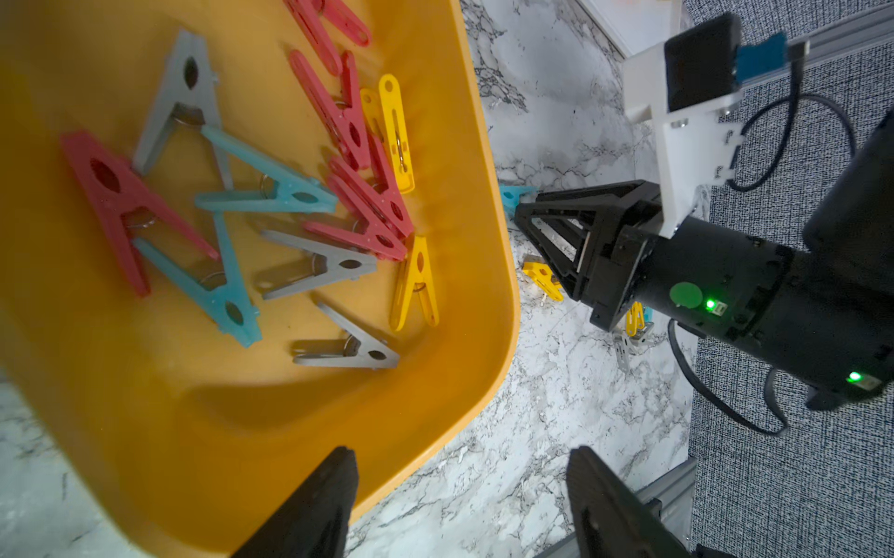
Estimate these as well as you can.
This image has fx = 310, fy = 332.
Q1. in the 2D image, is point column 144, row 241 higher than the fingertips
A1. Yes

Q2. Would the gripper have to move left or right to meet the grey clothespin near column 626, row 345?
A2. Right

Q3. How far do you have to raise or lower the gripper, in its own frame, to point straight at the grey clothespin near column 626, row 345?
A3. 14.8 centimetres down

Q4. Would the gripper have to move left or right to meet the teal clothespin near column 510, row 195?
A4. Right

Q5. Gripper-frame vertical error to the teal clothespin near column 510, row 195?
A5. 3.4 centimetres up

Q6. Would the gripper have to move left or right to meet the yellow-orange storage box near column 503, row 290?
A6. Right

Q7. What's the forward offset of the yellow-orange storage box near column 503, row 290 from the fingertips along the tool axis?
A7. 8.8 centimetres

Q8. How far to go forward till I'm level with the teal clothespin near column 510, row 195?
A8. 19.2 centimetres

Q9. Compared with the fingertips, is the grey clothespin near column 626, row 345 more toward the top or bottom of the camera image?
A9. Top

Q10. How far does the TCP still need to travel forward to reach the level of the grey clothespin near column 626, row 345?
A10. 24.7 centimetres

